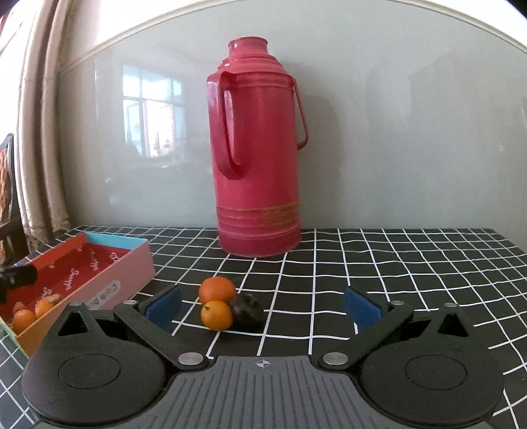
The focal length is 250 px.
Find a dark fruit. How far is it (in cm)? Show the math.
Location: (247, 312)
Edge pixels: (233, 315), (262, 306)
Size in the image = sqrt((262 - 233)^2 + (315 - 306)^2) = 30 px
Actual size: about 3.0 cm
Distance from the camera = focal length * actual size / size in the image = 250 * 3.0 / 30 = 25.0 cm
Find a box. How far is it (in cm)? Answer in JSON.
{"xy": [99, 282], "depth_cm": 23.1}
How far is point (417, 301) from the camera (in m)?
0.25
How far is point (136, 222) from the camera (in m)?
0.60
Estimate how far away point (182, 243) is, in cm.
45.7
